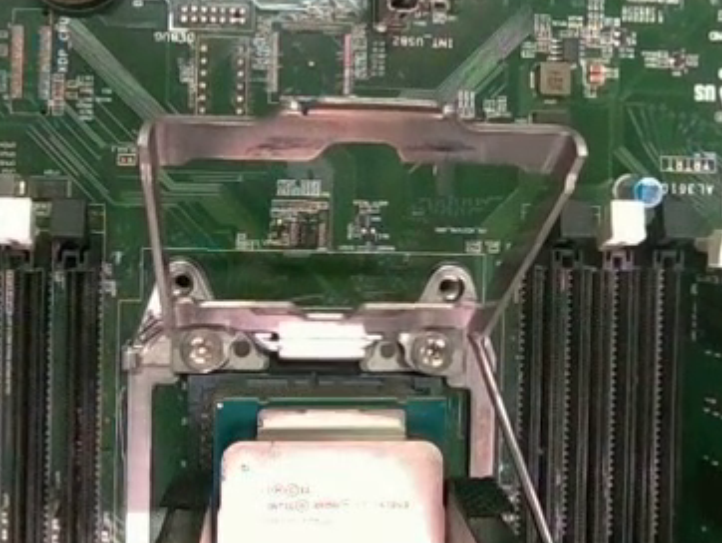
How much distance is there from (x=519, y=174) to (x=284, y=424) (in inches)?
2.82

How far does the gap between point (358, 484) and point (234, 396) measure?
0.093 feet

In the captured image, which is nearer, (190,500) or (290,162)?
(190,500)

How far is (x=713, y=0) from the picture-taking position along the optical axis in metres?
0.174

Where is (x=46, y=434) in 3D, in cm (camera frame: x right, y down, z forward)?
(-6.4, 3.3, 15.8)

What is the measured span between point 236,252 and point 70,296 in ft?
0.113

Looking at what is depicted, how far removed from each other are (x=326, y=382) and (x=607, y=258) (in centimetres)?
6.3

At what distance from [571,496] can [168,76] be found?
12.2cm

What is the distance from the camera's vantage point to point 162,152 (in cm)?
15.8

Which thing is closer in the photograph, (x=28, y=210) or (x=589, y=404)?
(x=28, y=210)

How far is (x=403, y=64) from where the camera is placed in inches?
6.48

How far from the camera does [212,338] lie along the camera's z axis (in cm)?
15.7

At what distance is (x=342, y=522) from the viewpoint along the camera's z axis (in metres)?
0.151

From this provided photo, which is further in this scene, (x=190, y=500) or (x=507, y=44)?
(x=507, y=44)

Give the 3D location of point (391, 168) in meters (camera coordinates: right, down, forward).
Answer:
(0.006, -0.022, 0.166)

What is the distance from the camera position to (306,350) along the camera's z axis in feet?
0.524

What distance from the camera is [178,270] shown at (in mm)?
159

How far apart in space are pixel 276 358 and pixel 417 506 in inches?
1.55

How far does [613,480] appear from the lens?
17.6 cm

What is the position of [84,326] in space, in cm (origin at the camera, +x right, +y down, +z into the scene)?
(-5.6, 1.1, 15.7)

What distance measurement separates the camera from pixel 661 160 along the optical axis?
175 millimetres
